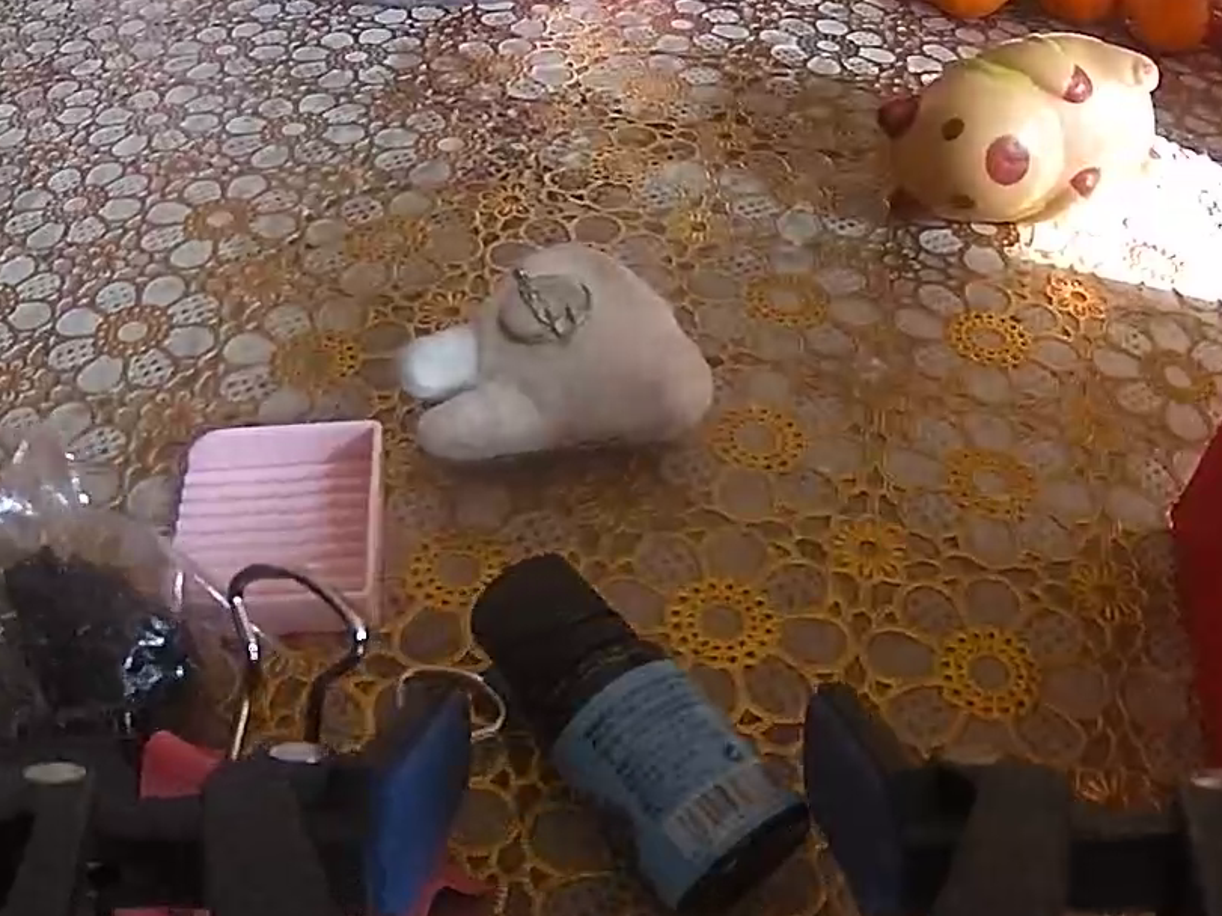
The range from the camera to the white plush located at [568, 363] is 8.2 inches.
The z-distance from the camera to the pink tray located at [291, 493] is 8.2 inches.
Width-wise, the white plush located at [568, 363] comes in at 2.2 inches.
